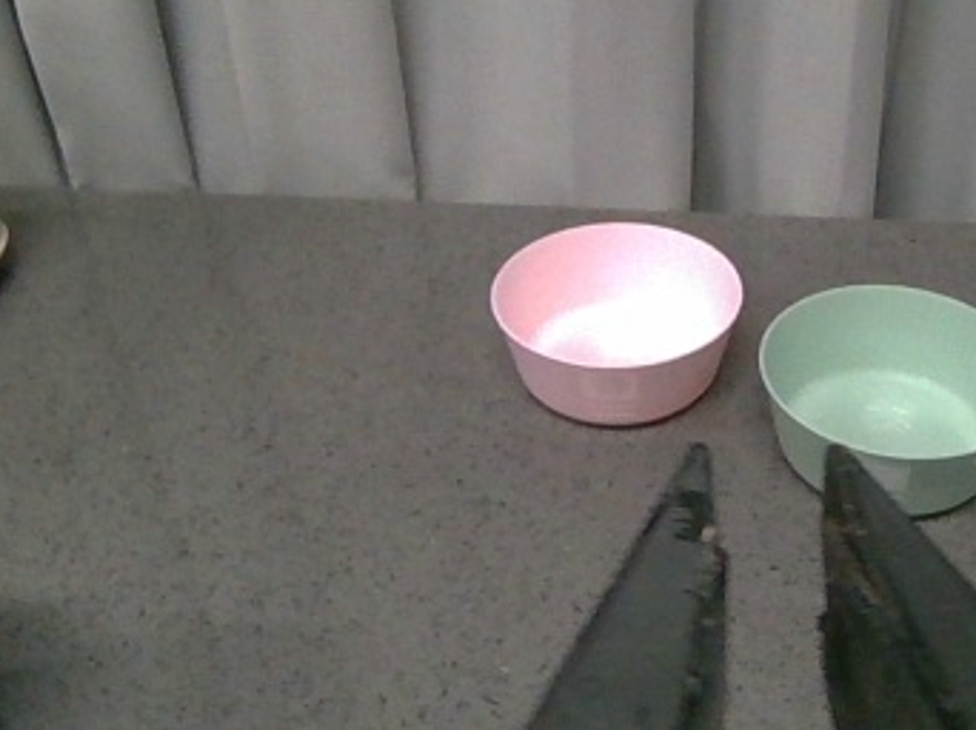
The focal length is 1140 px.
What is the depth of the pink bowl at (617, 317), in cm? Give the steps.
True span ≈ 11.4 cm
Edges: (497, 323), (732, 323)
Span in the image = 732 − 497 = 235 px
Distance = focal length × true span ÷ span in the image = 1140 × 11.4 ÷ 235 = 55.3 cm
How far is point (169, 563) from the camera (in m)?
0.461
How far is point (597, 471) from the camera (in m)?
0.507
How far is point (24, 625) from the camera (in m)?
0.435
